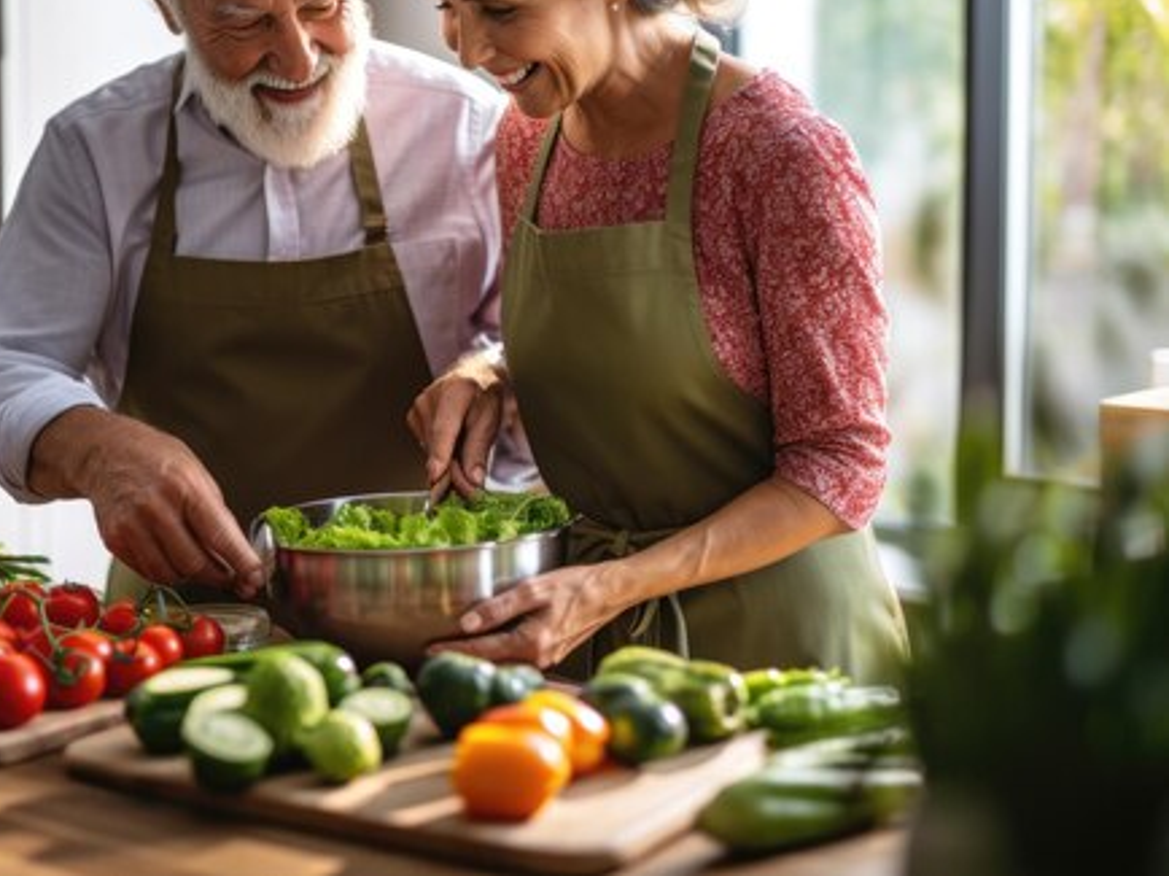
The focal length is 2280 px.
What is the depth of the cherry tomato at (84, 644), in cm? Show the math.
Opposite edges: (62, 632), (112, 653)
Actual size ≈ 5.3 cm
Apparent size = √((112 − 62)² + (653 − 632)²) = 54 px
Depth = focal length × actual size ÷ apparent size = 2280 × 5.3 ÷ 54 = 223.8 cm
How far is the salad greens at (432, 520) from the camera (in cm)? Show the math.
Opposite edges: (270, 531), (568, 514)
Actual size ≈ 31.2 cm
Apparent size = √((568 − 270)² + (531 − 514)²) = 298 px
Depth = focal length × actual size ÷ apparent size = 2280 × 31.2 ÷ 298 = 238.7 cm
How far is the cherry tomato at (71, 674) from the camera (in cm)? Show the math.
Opposite edges: (70, 646), (70, 710)
Actual size ≈ 6.1 cm
Apparent size = 710 − 646 = 64 px
Depth = focal length × actual size ÷ apparent size = 2280 × 6.1 ÷ 64 = 217.3 cm
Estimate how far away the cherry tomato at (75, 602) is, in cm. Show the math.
Opposite edges: (44, 605), (100, 605)
Actual size ≈ 6.0 cm
Apparent size = 100 − 44 = 56 px
Depth = focal length × actual size ÷ apparent size = 2280 × 6.0 ÷ 56 = 244.3 cm
